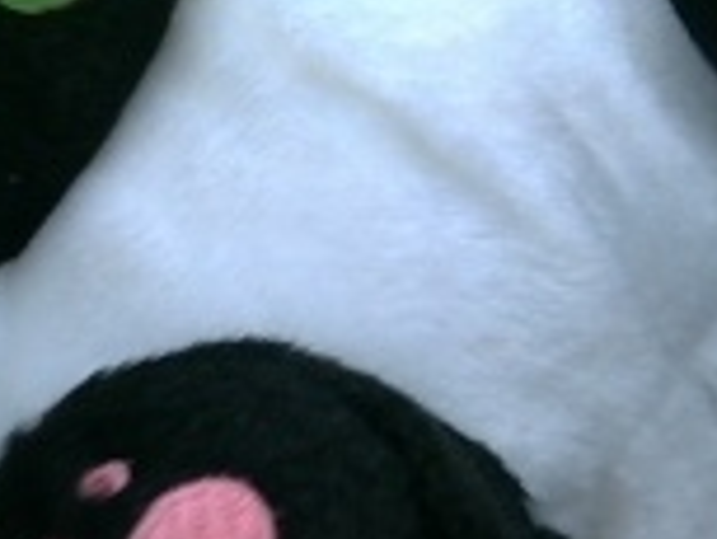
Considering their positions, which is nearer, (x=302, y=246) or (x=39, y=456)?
(x=39, y=456)

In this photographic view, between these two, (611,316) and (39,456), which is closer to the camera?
(39,456)

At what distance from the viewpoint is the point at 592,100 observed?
0.117 m

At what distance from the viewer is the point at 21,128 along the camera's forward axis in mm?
114

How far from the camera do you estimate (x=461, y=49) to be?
115mm

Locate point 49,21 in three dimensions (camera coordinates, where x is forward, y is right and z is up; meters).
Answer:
(0.111, -0.035, 0.028)

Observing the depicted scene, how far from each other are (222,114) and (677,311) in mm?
55

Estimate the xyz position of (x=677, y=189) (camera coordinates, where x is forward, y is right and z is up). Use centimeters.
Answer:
(12.0, 3.4, 0.9)

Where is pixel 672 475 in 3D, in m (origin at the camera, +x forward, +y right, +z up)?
(0.123, 0.035, -0.024)

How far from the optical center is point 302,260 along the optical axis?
0.106m

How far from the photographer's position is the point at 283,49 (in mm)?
115

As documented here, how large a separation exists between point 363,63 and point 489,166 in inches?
0.70

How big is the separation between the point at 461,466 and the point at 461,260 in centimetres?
2.6

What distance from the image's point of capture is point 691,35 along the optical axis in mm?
125

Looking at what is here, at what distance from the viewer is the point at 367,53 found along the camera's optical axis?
0.113m

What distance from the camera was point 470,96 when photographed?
0.367 ft

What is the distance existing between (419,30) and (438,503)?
2.20 inches

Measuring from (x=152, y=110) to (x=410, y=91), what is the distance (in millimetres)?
29

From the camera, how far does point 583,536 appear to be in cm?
11.6

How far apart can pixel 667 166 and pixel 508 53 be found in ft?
0.071
